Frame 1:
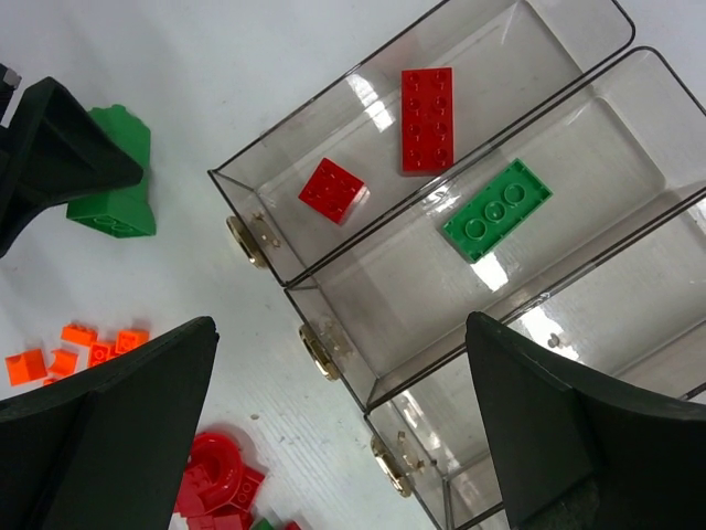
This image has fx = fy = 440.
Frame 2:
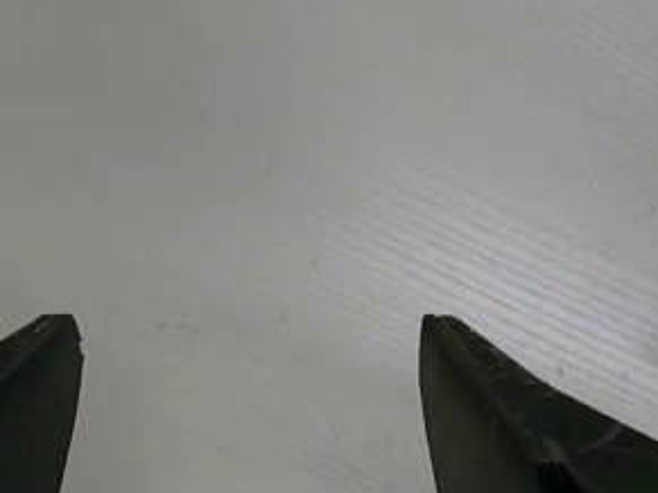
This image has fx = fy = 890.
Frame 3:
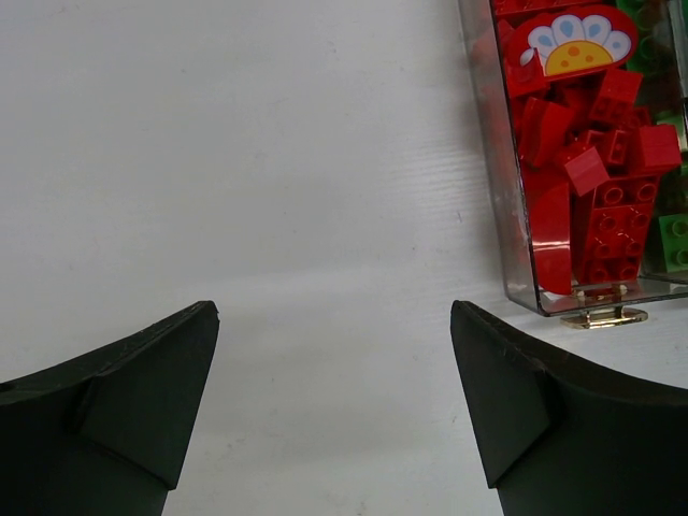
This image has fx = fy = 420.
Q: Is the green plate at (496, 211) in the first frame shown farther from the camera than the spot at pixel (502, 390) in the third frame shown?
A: Yes.
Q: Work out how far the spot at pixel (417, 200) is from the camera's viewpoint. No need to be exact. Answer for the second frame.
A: Approximately 31 cm.
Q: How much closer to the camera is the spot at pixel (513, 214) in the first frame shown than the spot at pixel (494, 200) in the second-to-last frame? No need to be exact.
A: 4 cm.
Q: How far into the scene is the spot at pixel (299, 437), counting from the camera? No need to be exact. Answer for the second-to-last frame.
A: Approximately 30 cm.
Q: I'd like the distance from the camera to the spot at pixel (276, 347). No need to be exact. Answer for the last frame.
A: Approximately 28 cm.
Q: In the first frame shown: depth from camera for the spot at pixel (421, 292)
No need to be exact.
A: Approximately 29 cm.
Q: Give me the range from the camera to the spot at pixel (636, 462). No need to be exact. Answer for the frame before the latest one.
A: Approximately 8 cm.
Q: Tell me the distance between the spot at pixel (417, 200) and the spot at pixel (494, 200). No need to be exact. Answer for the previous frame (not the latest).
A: Approximately 3 cm.
